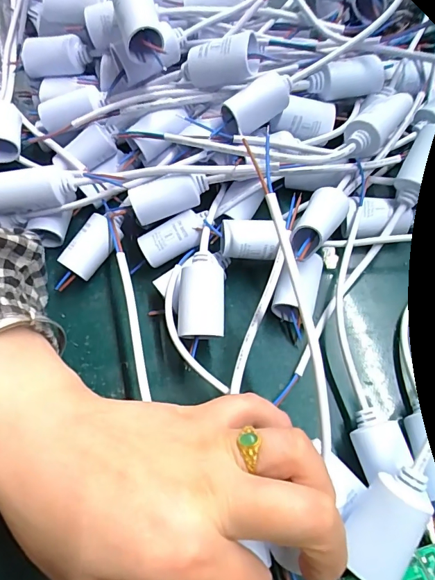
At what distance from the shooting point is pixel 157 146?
0.280 metres

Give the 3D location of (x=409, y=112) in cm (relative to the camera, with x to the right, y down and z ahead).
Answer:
(12.9, -11.9, 27.3)

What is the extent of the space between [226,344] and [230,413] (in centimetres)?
7.9

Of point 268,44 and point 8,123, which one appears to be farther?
point 8,123

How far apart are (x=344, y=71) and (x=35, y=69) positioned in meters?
0.235

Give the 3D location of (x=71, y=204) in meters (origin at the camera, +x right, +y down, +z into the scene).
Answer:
(-0.099, -0.058, 0.275)

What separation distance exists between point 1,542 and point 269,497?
0.163 metres

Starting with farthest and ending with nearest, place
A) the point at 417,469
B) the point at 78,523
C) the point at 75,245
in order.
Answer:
1. the point at 75,245
2. the point at 417,469
3. the point at 78,523

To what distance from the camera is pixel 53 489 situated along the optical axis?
0.150 meters

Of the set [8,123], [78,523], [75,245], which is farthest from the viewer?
[8,123]

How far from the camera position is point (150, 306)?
28.0 cm

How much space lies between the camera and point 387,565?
177 millimetres

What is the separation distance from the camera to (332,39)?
0.298 m

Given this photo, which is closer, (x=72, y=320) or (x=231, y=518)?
(x=231, y=518)

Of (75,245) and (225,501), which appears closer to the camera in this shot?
(225,501)

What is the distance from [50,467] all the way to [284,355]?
0.506ft

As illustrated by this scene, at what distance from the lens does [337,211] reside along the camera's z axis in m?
0.252

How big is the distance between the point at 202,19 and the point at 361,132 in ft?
0.458

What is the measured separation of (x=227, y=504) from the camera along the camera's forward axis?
0.152m

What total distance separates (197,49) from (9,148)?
0.153 meters

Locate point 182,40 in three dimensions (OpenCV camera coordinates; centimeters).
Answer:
(-2.4, -17.6, 28.7)

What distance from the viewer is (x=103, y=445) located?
0.536ft

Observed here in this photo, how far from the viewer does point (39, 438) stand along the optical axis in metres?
0.159
